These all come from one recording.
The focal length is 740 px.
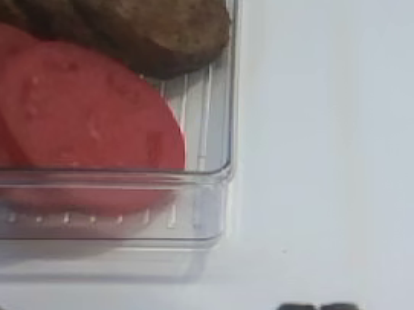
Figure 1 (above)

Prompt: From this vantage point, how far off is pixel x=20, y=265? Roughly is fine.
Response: approximately 32 centimeters

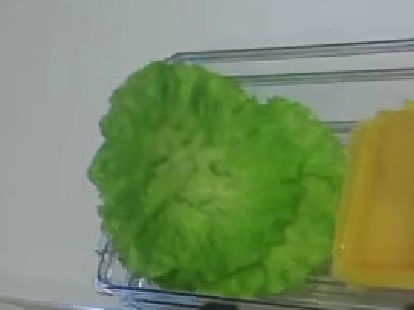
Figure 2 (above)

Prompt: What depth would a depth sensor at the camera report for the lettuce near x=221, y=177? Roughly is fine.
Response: approximately 39 centimeters

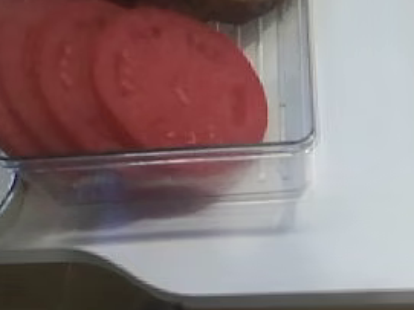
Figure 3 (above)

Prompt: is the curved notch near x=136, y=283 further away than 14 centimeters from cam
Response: yes

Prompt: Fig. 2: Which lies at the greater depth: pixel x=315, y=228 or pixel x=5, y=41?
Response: pixel x=5, y=41

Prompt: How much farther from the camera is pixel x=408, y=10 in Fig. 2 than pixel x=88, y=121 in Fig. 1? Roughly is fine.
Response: 10 centimeters

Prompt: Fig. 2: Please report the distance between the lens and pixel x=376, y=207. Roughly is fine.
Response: approximately 34 centimeters

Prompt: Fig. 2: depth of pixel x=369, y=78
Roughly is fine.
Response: approximately 38 centimeters

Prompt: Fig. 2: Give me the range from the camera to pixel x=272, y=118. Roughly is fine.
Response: approximately 40 centimeters

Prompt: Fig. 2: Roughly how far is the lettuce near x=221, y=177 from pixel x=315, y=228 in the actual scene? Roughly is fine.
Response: approximately 6 centimeters

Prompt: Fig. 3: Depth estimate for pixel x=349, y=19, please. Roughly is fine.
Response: approximately 39 centimeters

